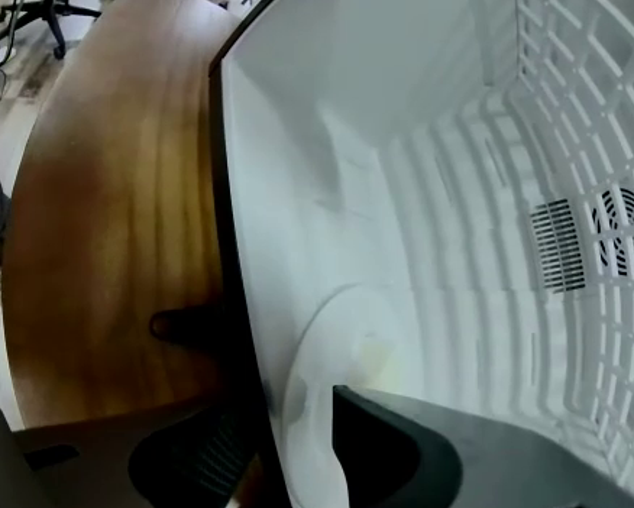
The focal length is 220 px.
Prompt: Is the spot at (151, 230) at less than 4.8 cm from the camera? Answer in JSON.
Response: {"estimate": false}

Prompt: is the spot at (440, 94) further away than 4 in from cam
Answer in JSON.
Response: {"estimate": true}

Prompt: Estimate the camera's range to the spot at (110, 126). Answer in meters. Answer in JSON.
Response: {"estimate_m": 0.103}

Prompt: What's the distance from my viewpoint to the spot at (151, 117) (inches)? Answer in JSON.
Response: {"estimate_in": 5.0}

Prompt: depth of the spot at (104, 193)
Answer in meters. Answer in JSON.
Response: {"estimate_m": 0.096}

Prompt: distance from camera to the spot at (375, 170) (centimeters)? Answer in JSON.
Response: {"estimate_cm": 28.1}

